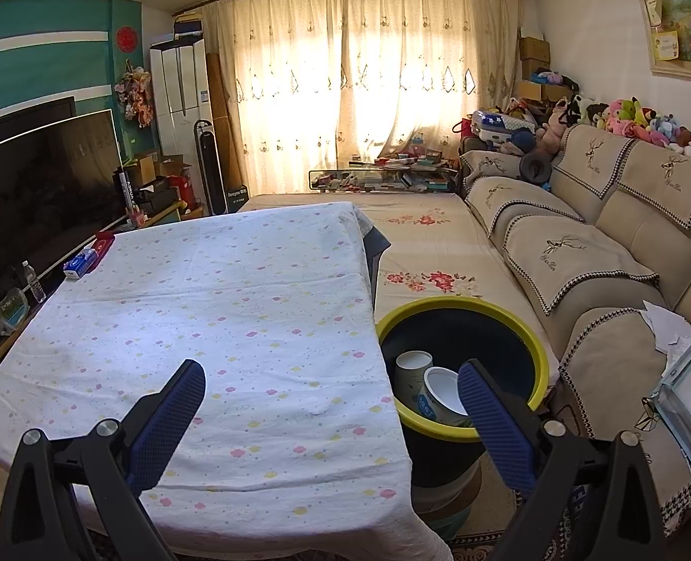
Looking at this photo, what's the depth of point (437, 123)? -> It's roughly 2.530 m from the lens.
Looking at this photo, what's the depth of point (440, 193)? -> It's roughly 2.427 m from the lens.
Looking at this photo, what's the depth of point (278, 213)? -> It's roughly 0.593 m from the lens.
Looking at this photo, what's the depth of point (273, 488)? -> It's roughly 0.187 m from the lens.
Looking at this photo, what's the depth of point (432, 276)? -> It's roughly 1.385 m from the lens.
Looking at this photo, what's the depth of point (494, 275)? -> It's roughly 1.368 m from the lens.
